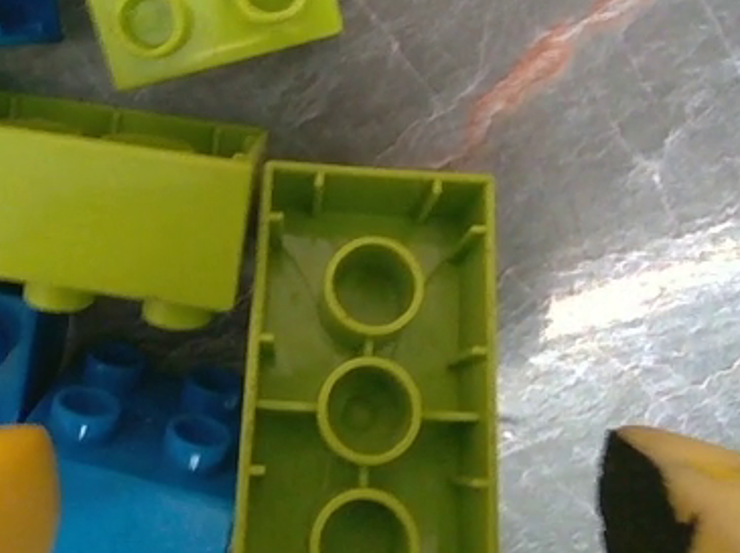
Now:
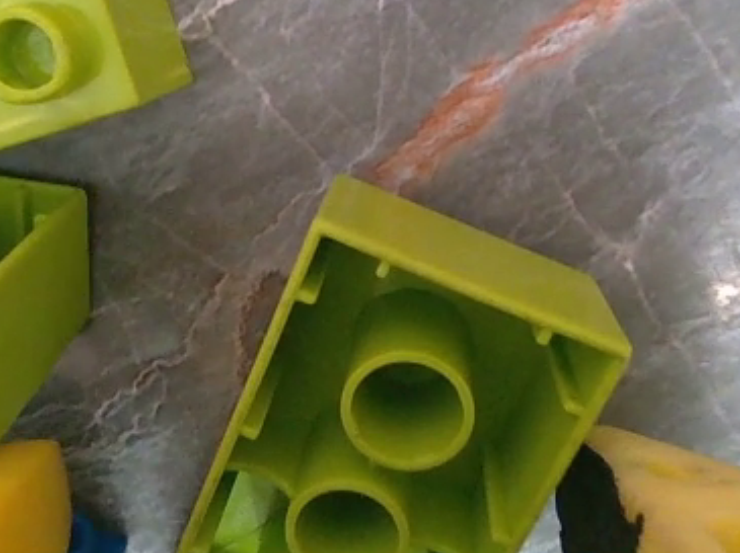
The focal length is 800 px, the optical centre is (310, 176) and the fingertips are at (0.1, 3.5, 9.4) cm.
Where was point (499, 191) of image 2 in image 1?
[566, 120]
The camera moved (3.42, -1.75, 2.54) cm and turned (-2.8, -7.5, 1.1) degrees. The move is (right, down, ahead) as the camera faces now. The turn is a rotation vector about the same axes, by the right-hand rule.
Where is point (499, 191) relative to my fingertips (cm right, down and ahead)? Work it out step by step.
In image 1: (566, 120)
Lens distortion: small
Without the rotation = (566, 120) rotated by (2.8, 7.5, -1.1) degrees = (687, 70)
Parallax in x = 687 - 499 = 188 px
Pixels from centre = 687 - 310 = 377 px
Depth = (focal length * move right - pixels from centre * move ahead) / parallax = (800 * 3.42 - 377 * 2.54) / 188 = (2736 - 957.58) / 188 = 1778.42 / 188 = 9.5 cm
Right of the camera = (x - centre x) * depth / focal length = (499 - 310) * 9.5 / 800 = 2.2 cm
Down from the camera = (y - centre y) * depth / focal length = (191 - 176) * 9.5 / 800 = 0.2 cm
Offset = (right, down, depth) - fingertips = (2.2, 0.2, 9.5) - (0.1, 3.5, 9.4) = (2.1, -3.3, 0.1) cm
Would closing now pinch that exact spot? no
